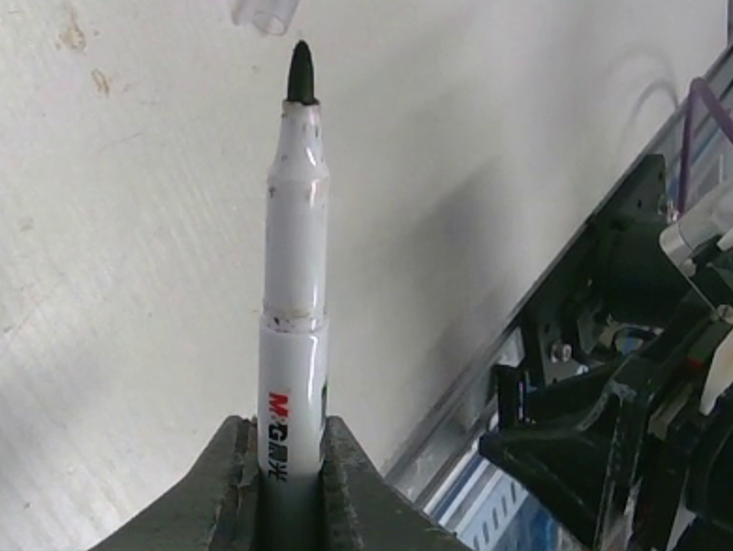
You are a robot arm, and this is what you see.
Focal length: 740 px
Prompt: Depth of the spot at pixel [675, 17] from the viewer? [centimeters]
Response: About 52.7 cm

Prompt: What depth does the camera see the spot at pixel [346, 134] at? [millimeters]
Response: About 267 mm

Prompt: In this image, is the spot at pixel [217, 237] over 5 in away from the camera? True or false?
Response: True

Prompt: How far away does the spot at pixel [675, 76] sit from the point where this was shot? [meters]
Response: About 0.545 m

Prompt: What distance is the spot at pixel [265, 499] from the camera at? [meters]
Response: About 0.107 m

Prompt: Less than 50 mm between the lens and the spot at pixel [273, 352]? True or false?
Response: False

